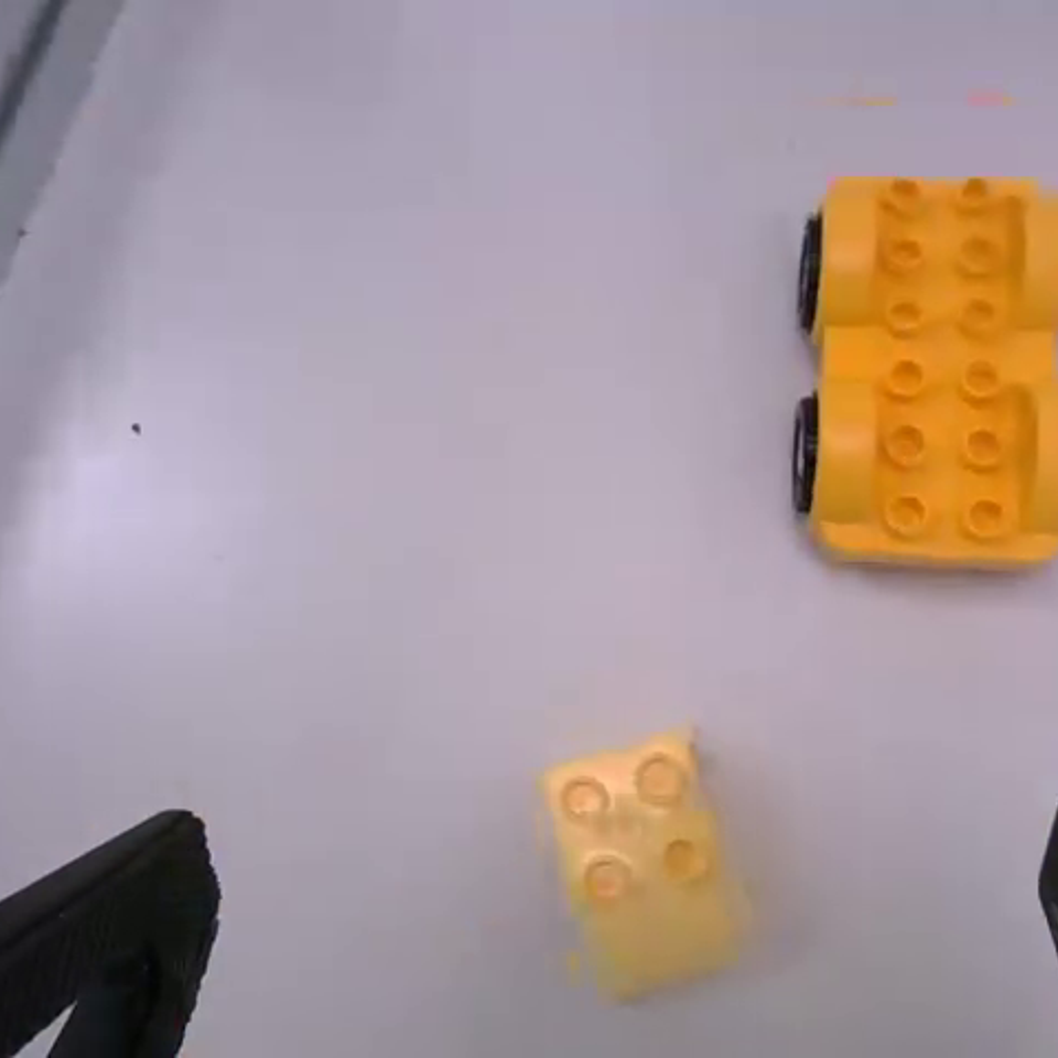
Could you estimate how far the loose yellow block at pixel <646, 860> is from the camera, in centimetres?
16.9
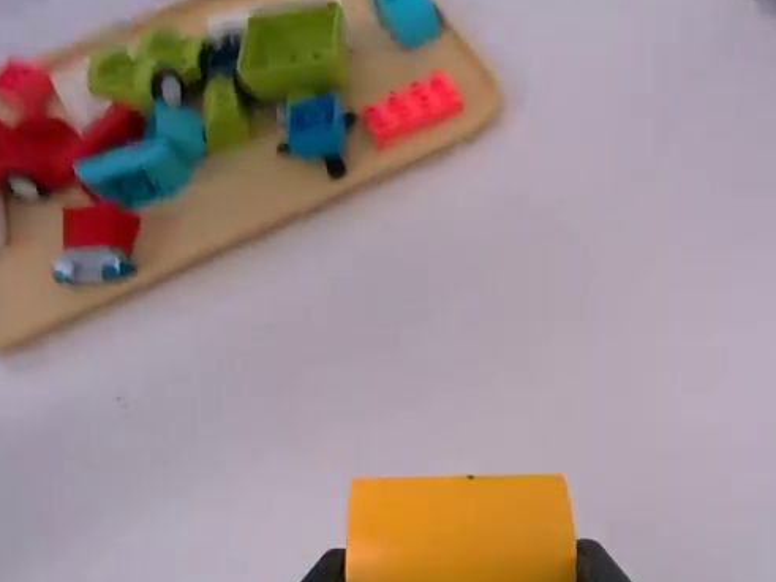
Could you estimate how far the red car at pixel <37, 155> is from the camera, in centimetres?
41.9
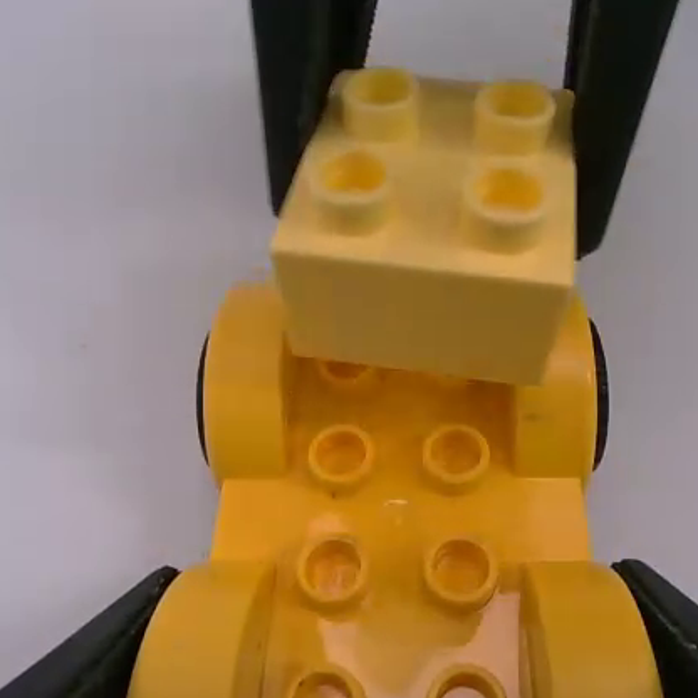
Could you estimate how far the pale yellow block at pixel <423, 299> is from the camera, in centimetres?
7.3
